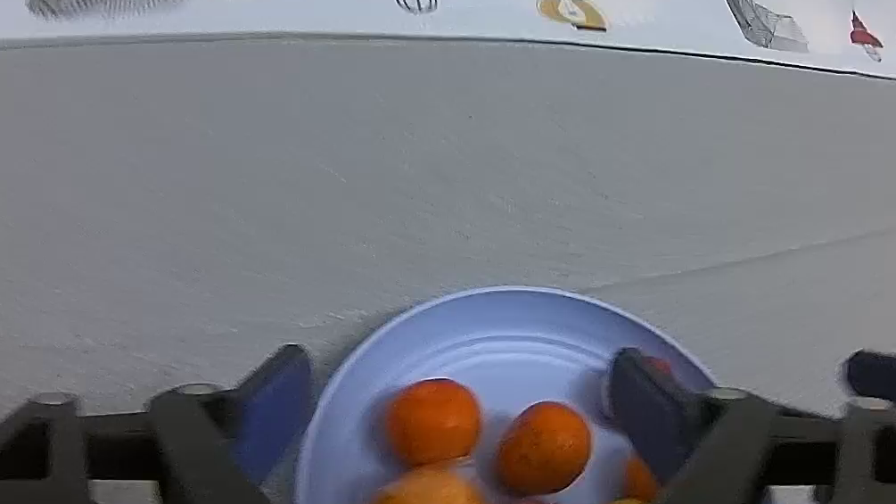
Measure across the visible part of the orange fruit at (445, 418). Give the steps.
Actual size: about 3.5 cm
Opposite edges: (386, 429), (480, 412)
Size in pixels = sqrt((480 - 386)^2 + (429 - 412)^2) = 96 px
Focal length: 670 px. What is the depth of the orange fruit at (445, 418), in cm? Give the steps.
Distance from the camera = focal length * actual size / size in pixels = 670 * 3.5 / 96 = 24.4 cm
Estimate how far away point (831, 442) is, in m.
0.081
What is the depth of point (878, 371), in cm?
19.3
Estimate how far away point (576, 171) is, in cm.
39.6
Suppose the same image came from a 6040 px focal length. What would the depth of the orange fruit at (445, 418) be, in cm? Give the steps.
Distance from the camera = focal length * actual size / size in pixels = 6040 * 3.5 / 96 = 220.2 cm
